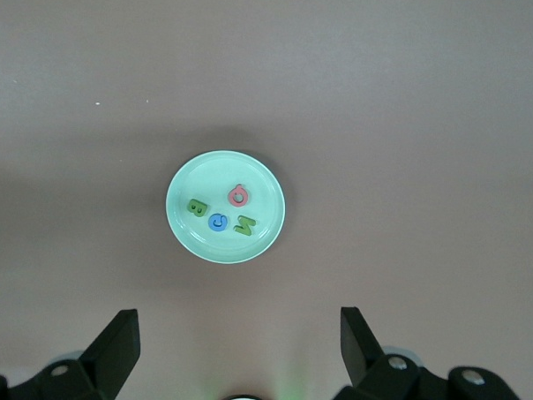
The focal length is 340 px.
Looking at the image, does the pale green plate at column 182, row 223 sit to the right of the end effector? No
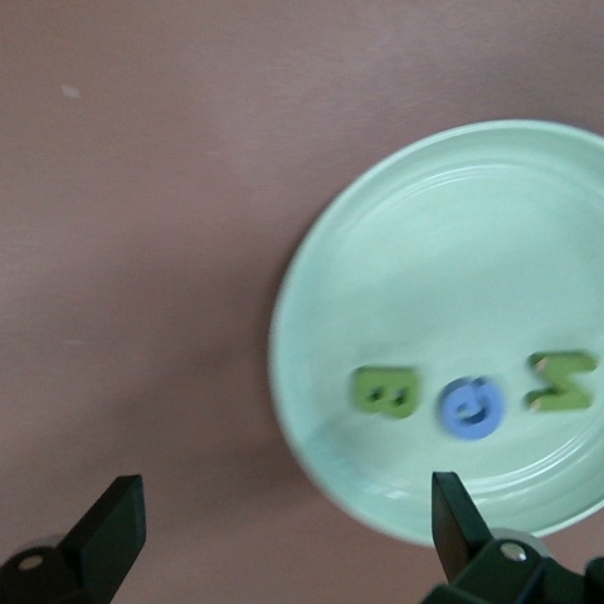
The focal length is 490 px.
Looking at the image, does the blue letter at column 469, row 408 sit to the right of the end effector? Yes
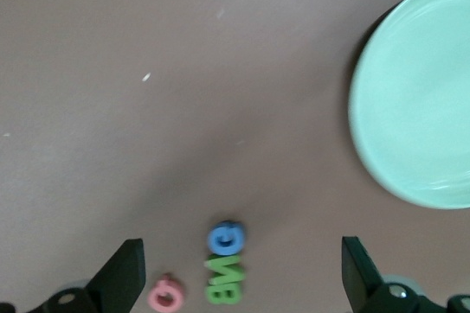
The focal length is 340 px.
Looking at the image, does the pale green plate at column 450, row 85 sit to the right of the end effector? Yes
